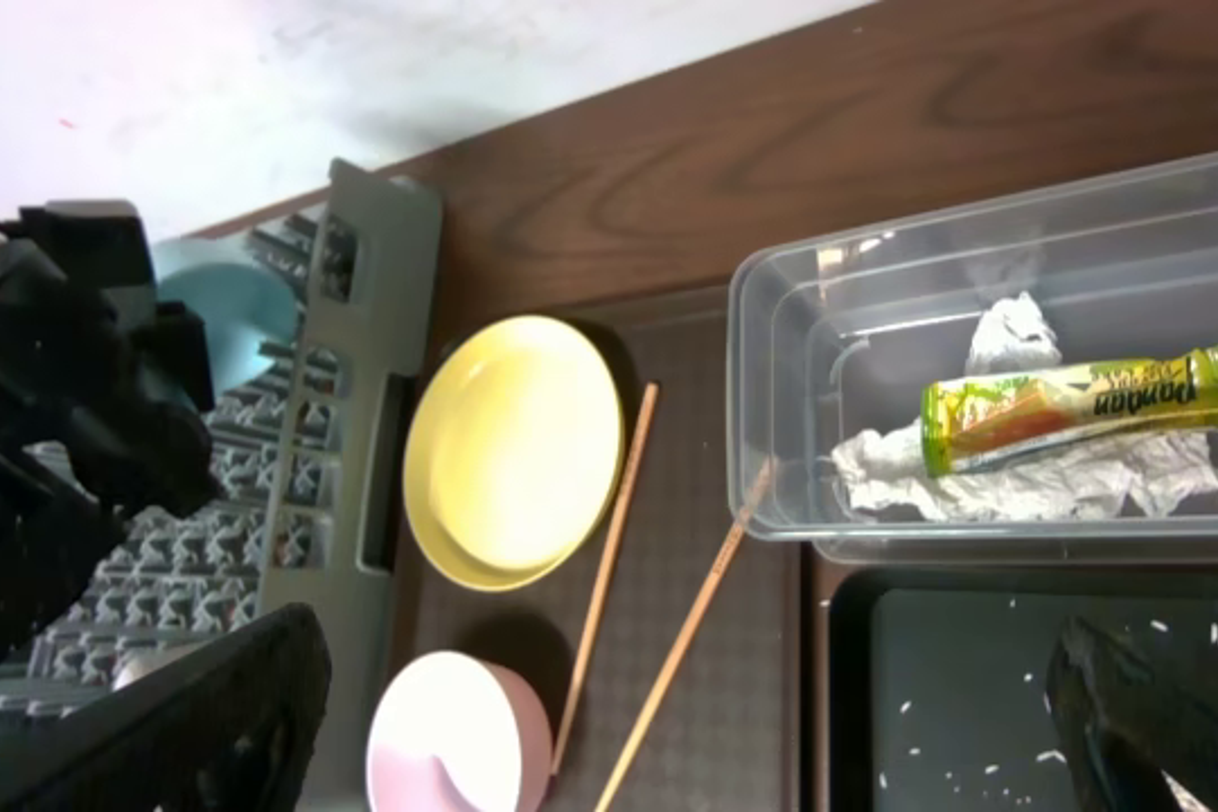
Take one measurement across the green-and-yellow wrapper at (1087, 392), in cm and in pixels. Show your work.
Actual size ≈ 3.2 cm
Edge pixels: (1084, 363), (1093, 435)
Apparent size = √((1093 - 1084)² + (435 - 363)²) = 73 px
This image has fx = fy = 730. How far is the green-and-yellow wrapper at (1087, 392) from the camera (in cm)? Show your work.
Depth = focal length × actual size / apparent size = 730 × 3.2 / 73 = 32.0 cm
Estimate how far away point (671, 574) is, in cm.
43.2
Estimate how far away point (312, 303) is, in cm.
51.1
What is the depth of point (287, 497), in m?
0.479
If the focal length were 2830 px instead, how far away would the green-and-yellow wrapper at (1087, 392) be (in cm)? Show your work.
Depth = focal length × actual size / apparent size = 2830 × 3.2 / 73 = 124.1 cm
